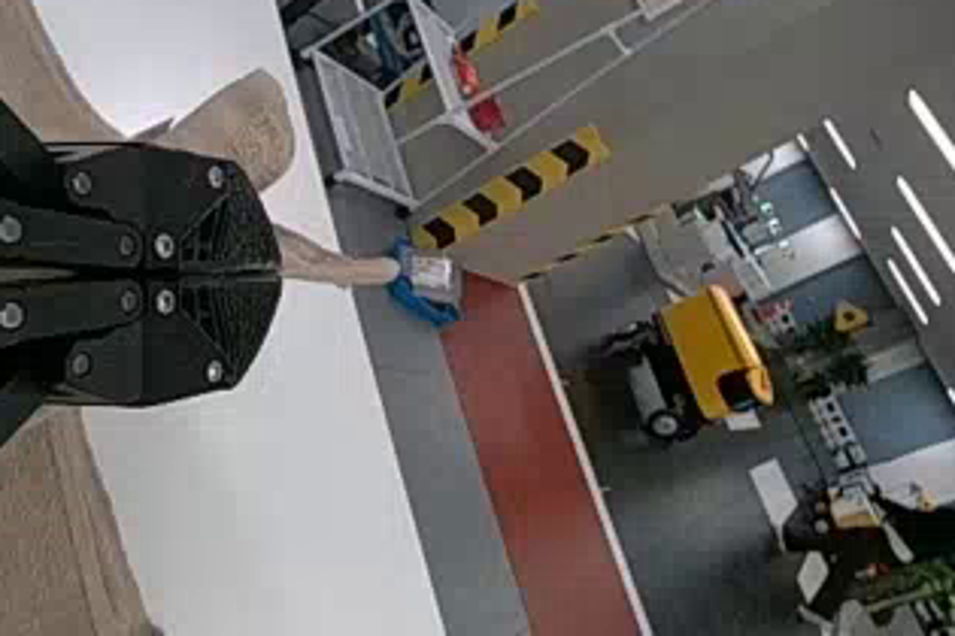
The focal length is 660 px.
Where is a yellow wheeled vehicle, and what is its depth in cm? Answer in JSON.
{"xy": [698, 371], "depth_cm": 390.0}
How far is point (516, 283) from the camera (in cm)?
313.7
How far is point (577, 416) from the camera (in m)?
3.205
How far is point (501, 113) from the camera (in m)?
2.377
